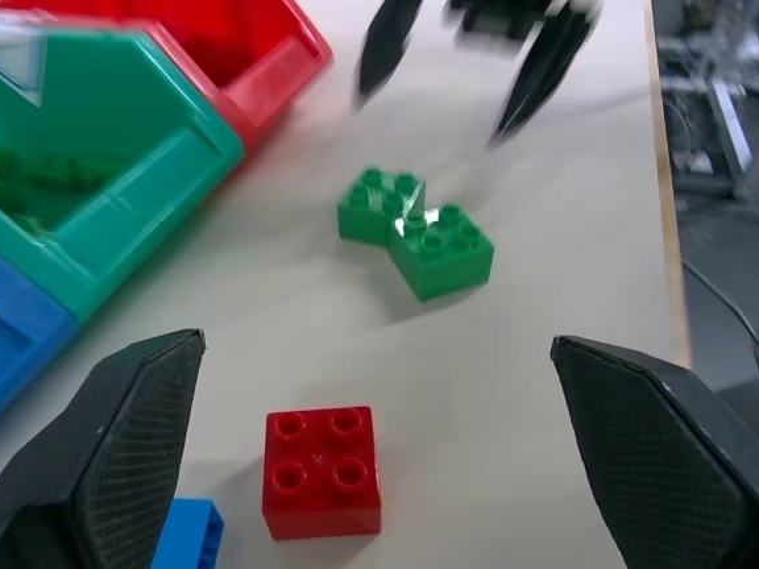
Does the width of the red block seen at (323, 470) exceed 0.066 meters?
(a) Yes (b) No
b
The red block seen at (323, 470) — depth?
(a) 0.035 meters (b) 0.298 meters (c) 0.072 meters (d) 0.146 meters
d
